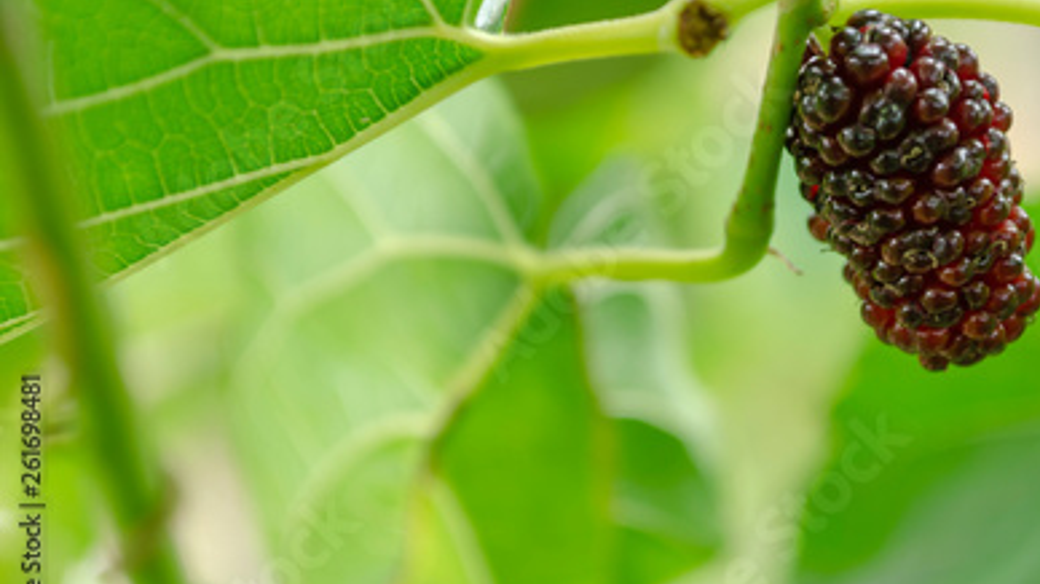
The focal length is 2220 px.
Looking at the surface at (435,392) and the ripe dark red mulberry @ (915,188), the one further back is the surface at (435,392).
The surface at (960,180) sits 15.1 centimeters from the camera.
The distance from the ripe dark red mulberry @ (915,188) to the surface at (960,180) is 0.3 centimeters.
